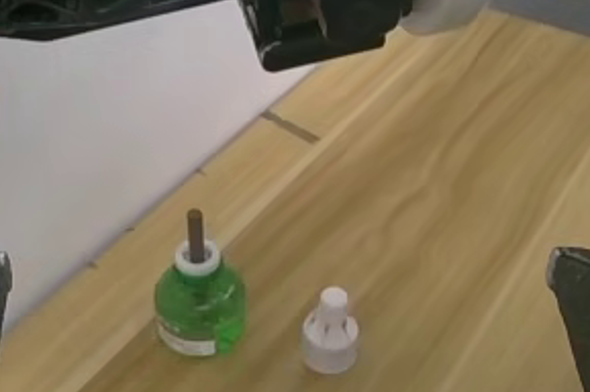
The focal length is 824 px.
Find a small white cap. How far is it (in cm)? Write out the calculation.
Pixel: (329, 329)
Edges: (303, 329), (358, 329)
Size in pixels = 358 - 303 = 55 px
Real size ≈ 2.5 cm
Distance = focal length · real size / size in pixels = 824 · 2.5 / 55 = 37.5 cm
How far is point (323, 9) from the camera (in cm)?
12.8
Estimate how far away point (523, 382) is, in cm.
37.2
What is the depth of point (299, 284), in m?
0.43
